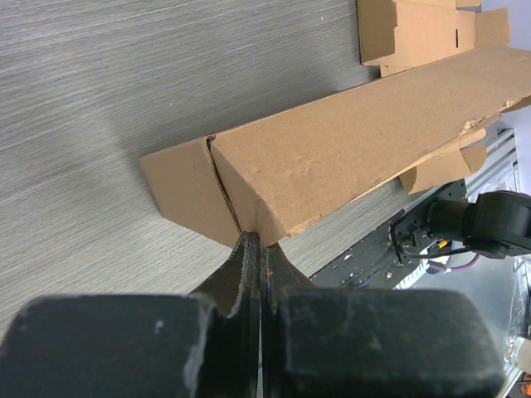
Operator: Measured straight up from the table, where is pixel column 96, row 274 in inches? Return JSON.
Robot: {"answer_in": 0.0}
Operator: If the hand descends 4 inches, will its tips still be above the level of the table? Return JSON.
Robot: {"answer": true}
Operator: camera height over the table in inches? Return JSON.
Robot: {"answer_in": 12.5}
